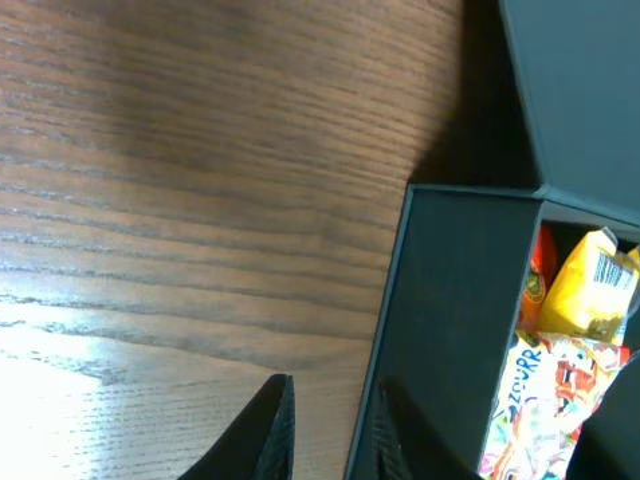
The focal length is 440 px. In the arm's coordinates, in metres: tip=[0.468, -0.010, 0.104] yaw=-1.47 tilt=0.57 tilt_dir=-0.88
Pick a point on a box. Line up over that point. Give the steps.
Box: at (624, 165)
Spot straight below the gripper: (209, 282)
Offset right in the image ≈ 0.176 m
Offset up in the image ≈ 0.055 m
Image right, in the arm's axes = (cos(yaw), sin(yaw)) = (cos(-1.47), sin(-1.47)) = (0.101, -0.995)
Image up, in the arm's axes = (-sin(yaw), cos(yaw)) = (0.995, 0.101)
Move = offset right * image right + offset up * image up = 0.176 * (0.101, -0.995) + 0.055 * (0.995, 0.101) = (0.073, -0.170) m
Goal = tip + move = (0.468, -0.010) + (0.073, -0.170) = (0.541, -0.180) m
Length of the move = sqrt(0.073^2 + (-0.170)^2) = 0.185 m
Lined up already (within 0.02 m)? 0.185 >= 0.02, so no
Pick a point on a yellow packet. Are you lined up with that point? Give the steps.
Yellow packet: at (585, 306)
Spot straight below the gripper: (209, 282)
Offset right in the image ≈ 0.198 m
Offset up in the image ≈ -0.024 m
Image right, in the arm's axes = (cos(yaw), sin(yaw)) = (cos(-1.47), sin(-1.47)) = (0.101, -0.995)
Image up, in the arm's axes = (-sin(yaw), cos(yaw)) = (0.995, 0.101)
Move = offset right * image right + offset up * image up = 0.198 * (0.101, -0.995) + (-0.024) * (0.995, 0.101) = (-0.004, -0.199) m
Goal = tip + move = (0.468, -0.010) + (-0.004, -0.199) = (0.464, -0.209) m
Length of the move = sqrt((-0.004)^2 + (-0.199)^2) = 0.199 m
Lined up (within 0.02 m)? 0.199 >= 0.02, so no
